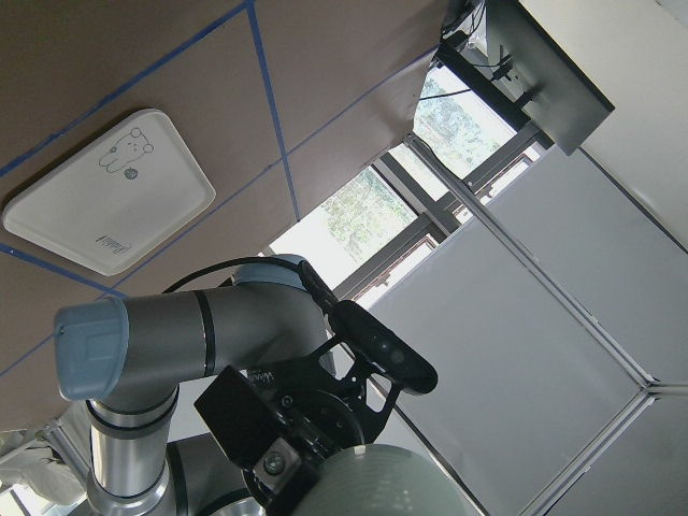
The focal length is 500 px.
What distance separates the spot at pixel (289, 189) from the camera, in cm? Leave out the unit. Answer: 110.1
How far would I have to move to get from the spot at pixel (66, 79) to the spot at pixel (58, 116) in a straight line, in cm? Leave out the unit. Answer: 4.8
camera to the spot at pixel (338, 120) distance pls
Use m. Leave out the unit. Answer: 0.990
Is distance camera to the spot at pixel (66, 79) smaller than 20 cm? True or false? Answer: false
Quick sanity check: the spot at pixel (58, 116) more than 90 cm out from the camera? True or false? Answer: false
